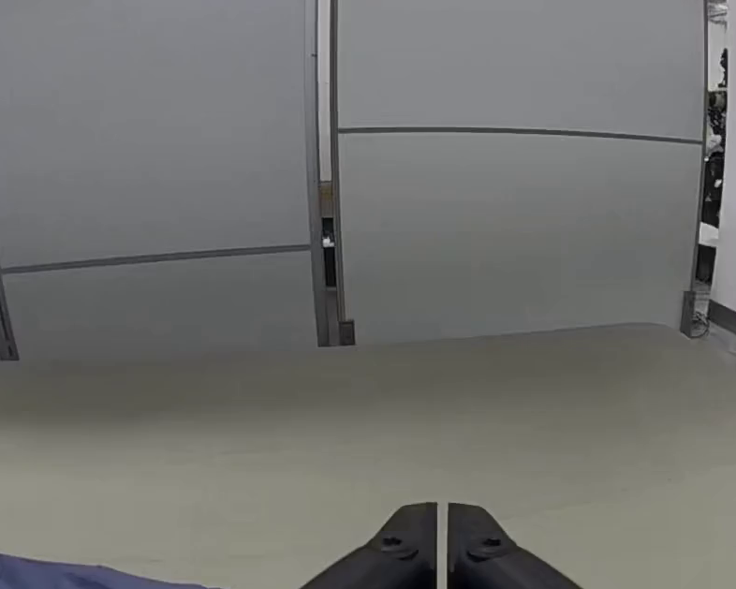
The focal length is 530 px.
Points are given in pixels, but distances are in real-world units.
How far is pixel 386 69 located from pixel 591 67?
60.4cm

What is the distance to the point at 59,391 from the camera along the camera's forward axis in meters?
0.898

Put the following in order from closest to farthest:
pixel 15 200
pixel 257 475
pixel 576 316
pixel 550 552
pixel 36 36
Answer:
pixel 550 552 → pixel 257 475 → pixel 36 36 → pixel 15 200 → pixel 576 316

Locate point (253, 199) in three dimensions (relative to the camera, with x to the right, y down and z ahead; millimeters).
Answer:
(-307, -248, 1385)

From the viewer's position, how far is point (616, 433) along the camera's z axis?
27.87 inches

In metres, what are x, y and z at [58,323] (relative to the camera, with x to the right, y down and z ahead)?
(-0.909, 0.084, 1.406)

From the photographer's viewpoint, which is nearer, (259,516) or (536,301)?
(259,516)

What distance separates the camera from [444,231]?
1.443 metres

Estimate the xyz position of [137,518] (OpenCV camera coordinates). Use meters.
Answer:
(-0.288, 0.269, 0.582)

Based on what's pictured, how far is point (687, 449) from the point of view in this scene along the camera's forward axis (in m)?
0.643

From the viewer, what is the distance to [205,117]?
130.8 cm

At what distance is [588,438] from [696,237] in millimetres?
1234

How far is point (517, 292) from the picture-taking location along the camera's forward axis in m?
1.521

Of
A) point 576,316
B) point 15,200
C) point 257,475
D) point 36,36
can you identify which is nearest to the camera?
point 257,475

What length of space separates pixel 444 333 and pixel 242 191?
69.0cm

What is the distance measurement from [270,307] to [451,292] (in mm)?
511

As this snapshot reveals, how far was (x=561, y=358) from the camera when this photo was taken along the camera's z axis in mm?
975

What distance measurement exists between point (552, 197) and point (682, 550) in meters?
1.152

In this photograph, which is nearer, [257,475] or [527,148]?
[257,475]

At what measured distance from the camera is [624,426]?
28.44 inches

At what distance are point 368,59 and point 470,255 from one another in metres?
0.603

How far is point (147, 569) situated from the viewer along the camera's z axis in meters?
0.503

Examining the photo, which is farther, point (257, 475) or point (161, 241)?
point (161, 241)
